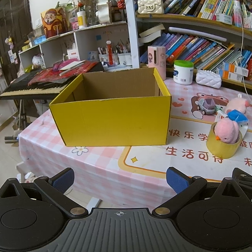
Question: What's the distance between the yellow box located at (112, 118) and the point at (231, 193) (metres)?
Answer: Roughly 0.237 meters.

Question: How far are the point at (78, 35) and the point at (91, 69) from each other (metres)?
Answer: Roughly 0.332 meters.

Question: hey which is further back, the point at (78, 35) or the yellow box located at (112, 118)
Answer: The point at (78, 35).

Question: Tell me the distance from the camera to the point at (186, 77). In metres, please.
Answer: Roughly 0.569 meters.

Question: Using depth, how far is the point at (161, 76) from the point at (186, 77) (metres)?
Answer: Roughly 0.115 meters.

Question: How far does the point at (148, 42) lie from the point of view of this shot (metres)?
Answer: Roughly 0.697 meters.

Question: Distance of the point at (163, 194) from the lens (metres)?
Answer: Roughly 0.242 meters.

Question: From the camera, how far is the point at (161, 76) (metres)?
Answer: Roughly 0.628 meters.

